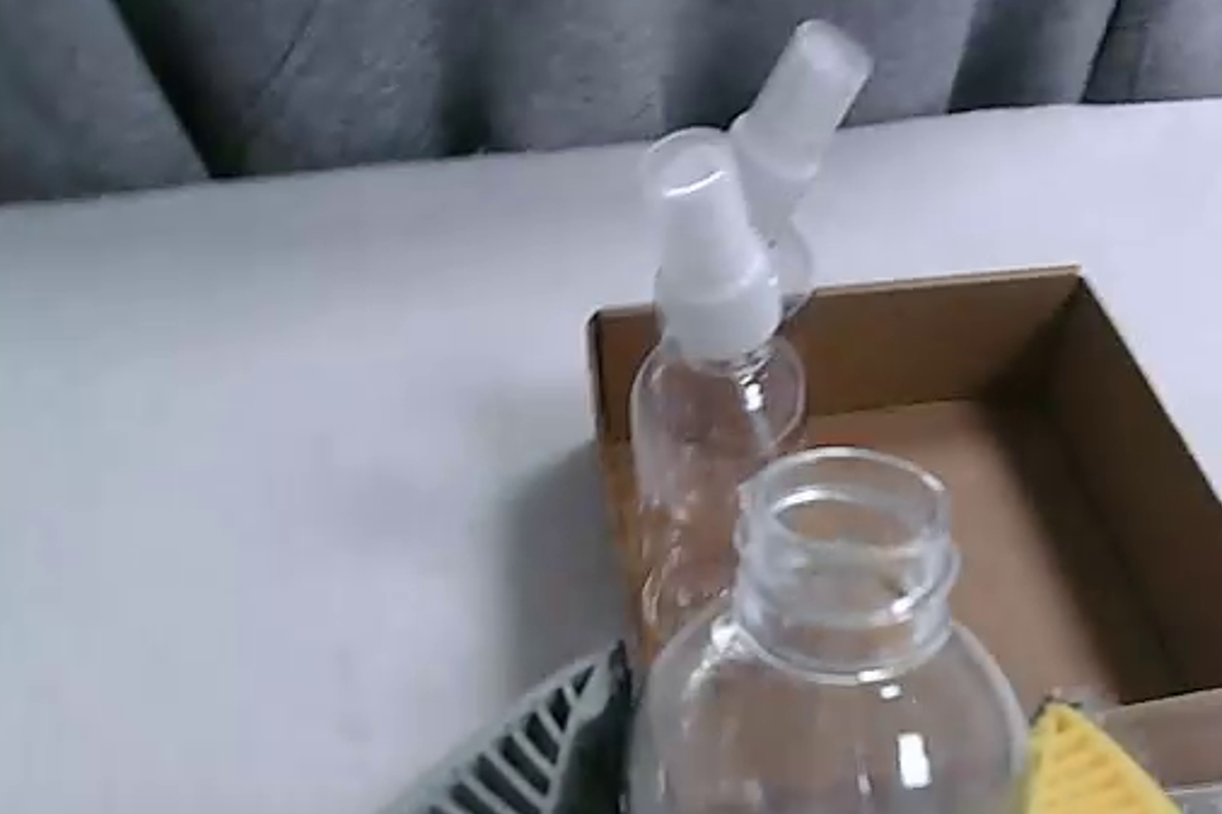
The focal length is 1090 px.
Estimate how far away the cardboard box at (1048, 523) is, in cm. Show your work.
Physical span: about 16.5 cm
Opposite edges: (901, 283), (1206, 781)
Span in the image = sqrt((1206 - 901)^2 + (781 - 283)^2) = 584 px
Depth = focal length * physical span / span in the image = 1090 * 16.5 / 584 = 30.8 cm
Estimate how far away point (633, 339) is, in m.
0.340
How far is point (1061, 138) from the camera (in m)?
0.517
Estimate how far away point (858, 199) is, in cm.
47.5
